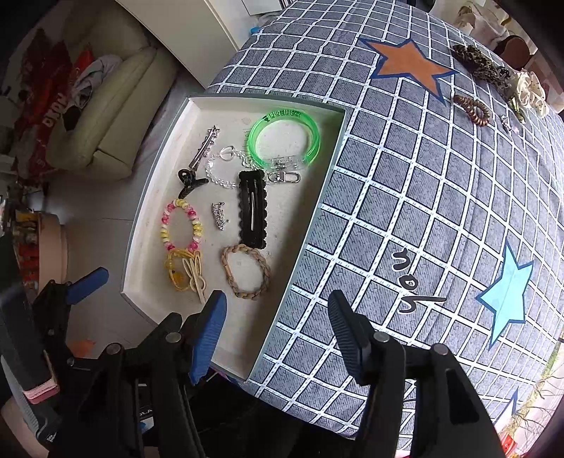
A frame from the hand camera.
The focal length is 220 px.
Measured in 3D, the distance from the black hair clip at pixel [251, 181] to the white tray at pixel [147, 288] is 0.212 m.
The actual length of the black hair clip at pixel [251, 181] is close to 0.080 m.
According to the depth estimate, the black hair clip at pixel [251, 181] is 0.217 m from the camera.
